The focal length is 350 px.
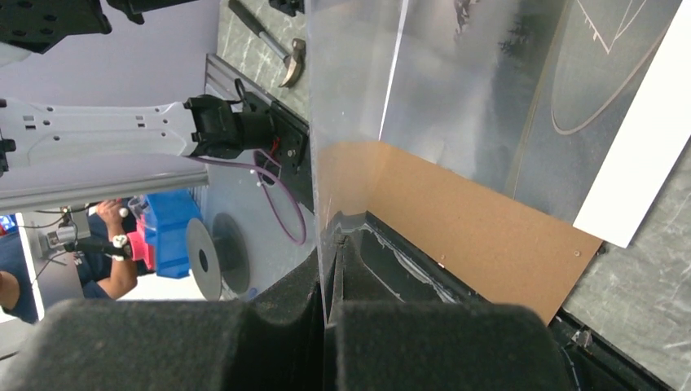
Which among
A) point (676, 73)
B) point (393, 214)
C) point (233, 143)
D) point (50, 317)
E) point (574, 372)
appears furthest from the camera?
point (233, 143)

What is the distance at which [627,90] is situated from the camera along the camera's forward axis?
9.69 inches

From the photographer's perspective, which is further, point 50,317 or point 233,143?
point 233,143

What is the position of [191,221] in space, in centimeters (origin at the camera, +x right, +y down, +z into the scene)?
(-37.3, 6.6, 82.2)

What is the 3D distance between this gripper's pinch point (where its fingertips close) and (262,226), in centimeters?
58.2

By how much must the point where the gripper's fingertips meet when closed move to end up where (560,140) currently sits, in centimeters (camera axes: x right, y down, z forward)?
(17.4, -6.2, 13.3)

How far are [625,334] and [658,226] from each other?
0.09 metres

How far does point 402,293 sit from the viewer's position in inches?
17.30

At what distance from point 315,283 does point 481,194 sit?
287 millimetres

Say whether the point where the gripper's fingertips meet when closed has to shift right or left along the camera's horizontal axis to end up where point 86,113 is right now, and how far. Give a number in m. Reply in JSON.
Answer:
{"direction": "left", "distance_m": 0.304}

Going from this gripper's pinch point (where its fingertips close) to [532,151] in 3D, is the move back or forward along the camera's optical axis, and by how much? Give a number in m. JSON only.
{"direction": "forward", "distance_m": 0.151}

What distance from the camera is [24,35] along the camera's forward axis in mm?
223

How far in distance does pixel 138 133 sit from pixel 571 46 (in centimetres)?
47.3

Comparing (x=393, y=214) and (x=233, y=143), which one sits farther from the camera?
(x=233, y=143)

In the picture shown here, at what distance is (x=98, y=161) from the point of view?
0.72 metres

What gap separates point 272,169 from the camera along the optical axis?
62.6 cm

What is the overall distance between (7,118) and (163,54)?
1.328 ft

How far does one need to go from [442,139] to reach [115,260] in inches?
59.41

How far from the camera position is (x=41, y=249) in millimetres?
842

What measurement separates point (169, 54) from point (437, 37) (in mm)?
600

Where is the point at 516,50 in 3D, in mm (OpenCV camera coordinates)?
(139, -122, 297)

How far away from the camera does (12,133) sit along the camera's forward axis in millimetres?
361

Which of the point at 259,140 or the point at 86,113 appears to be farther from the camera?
the point at 259,140

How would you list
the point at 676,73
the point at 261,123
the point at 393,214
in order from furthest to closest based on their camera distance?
the point at 261,123 > the point at 393,214 > the point at 676,73

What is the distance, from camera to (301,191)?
571 millimetres

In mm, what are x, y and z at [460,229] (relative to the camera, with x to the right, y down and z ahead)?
(112, 37, 364)

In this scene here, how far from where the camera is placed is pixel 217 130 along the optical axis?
505 millimetres
